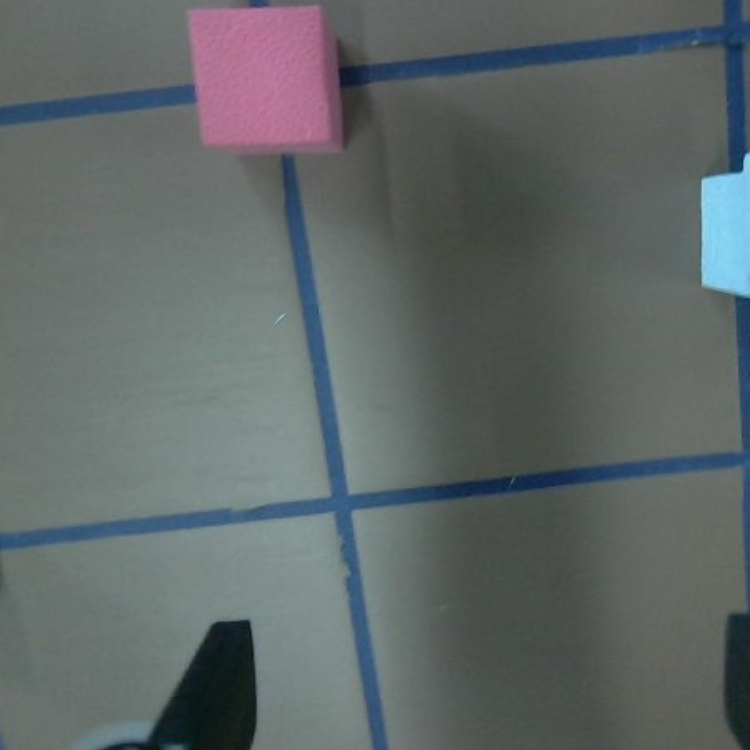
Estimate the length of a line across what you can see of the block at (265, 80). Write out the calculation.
Physical size ≈ 6.2 cm
Endpoints: (264, 9), (267, 152)
Size in pixels = √((267 - 264)² + (152 - 9)²) = 143 px
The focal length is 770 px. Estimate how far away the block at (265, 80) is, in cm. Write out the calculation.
Depth = focal length × physical size / size in pixels = 770 × 6.2 / 143 = 33.4 cm
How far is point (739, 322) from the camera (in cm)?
43.6
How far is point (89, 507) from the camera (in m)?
0.452
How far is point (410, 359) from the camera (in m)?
0.438
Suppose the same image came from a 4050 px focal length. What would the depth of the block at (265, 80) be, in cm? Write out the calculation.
Depth = focal length × physical size / size in pixels = 4050 × 6.2 / 143 = 175.6 cm
